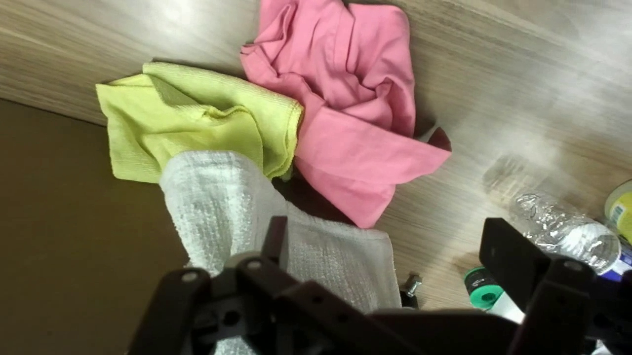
Input: Find out if the green-and-black spool at (484, 288) is farther than 900 millimeters from the camera
Answer in JSON.
Output: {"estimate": false}
Input: How far from the camera would you say the surface at (1, 298) is in mm? Answer in JSON.
Output: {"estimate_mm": 229}
Input: what depth is the surface at (151, 278) at
Report lengths in mm. Answer in JSON.
Output: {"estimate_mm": 270}
Input: the depth at the surface at (205, 80) in mm? Answer in JSON.
Output: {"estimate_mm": 341}
Input: The surface at (439, 270) and the surface at (150, 175): which one is nearer to the camera? Answer in JSON.
Output: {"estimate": "surface at (150, 175)"}
Input: Which one's nearer, the surface at (614, 242) or the surface at (184, 241)? Answer in JSON.
Output: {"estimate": "surface at (184, 241)"}
